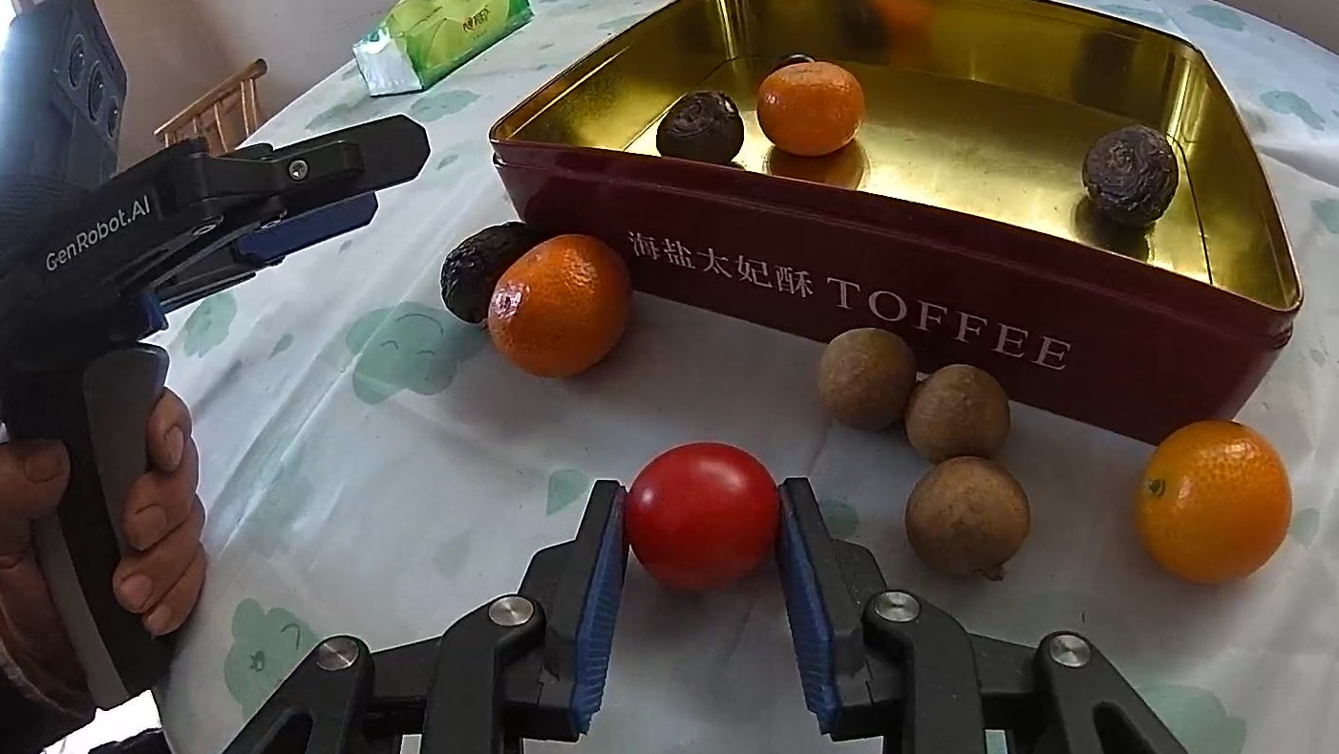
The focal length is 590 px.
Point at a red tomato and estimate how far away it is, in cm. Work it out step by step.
Location: (703, 507)
Edges: (625, 517), (778, 517)
Size in the image = 778 - 625 = 153 px
Real size ≈ 3.0 cm
Depth = focal length · real size / size in the image = 590 · 3.0 / 153 = 11.6 cm
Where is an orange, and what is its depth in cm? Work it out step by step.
Location: (560, 305)
Edges: (509, 359), (615, 253)
Size in the image = √((615 - 509)² + (359 - 253)²) = 150 px
Real size ≈ 4.0 cm
Depth = focal length · real size / size in the image = 590 · 4.0 / 150 = 15.7 cm
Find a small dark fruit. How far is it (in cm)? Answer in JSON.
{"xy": [1128, 166], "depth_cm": 15.1}
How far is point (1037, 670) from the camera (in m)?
0.06
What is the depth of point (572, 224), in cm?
17.8
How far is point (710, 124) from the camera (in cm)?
20.6
